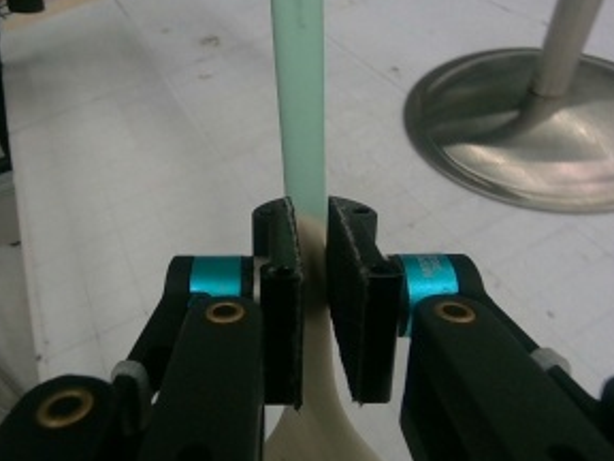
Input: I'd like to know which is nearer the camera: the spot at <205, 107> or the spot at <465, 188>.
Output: spot at <465, 188>
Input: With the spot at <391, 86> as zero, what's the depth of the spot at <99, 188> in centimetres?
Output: -4.3
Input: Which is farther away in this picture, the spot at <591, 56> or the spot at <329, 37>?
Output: spot at <329, 37>
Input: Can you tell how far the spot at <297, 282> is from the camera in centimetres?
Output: 7.9
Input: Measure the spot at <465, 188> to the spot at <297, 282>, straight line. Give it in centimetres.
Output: 18.6
